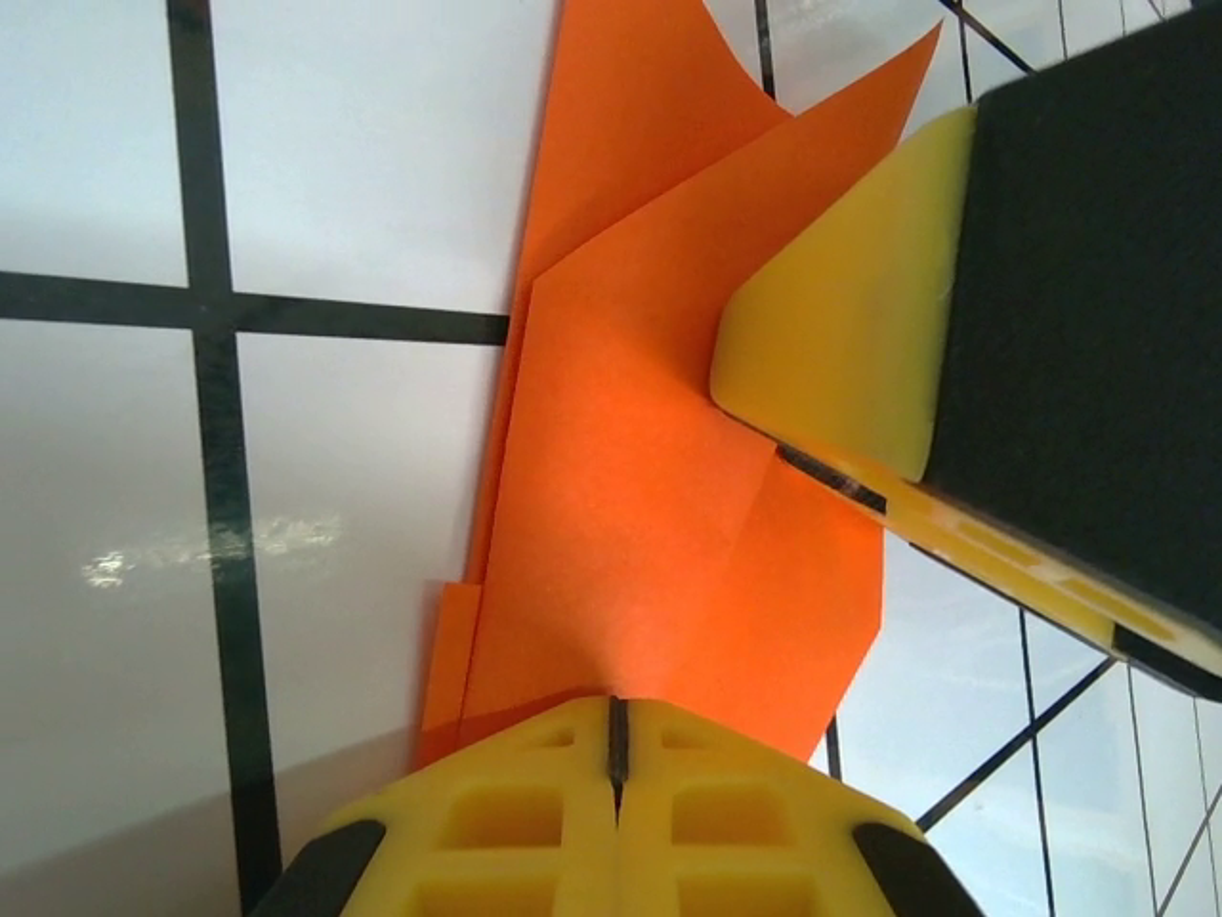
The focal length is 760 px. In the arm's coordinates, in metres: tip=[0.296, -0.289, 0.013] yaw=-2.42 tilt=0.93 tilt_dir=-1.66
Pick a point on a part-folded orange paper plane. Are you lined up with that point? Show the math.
Part-folded orange paper plane: pixel (655, 558)
Where the gripper would land if lowered straight down: (578, 728)
Gap right in the image ~ 0.010 m
Gap up in the image ~ 0.022 m
Image right, in the arm's axes = (cos(yaw), sin(yaw)) = (cos(-2.42), sin(-2.42)) = (-0.751, -0.661)
Image up, in the arm's axes = (-sin(yaw), cos(yaw)) = (0.661, -0.751)
Move = gap right * image right + gap up * image up = 0.010 * (-0.751, -0.661) + 0.022 * (0.661, -0.751) = (0.007, -0.023) m
Goal = tip + move = (0.296, -0.289) + (0.007, -0.023) = (0.303, -0.312) m
Length of the move = sqrt(0.007**2 + (-0.023)**2) = 0.024 m
Lined up (within 0.02 m)? 0.024 >= 0.02, so no
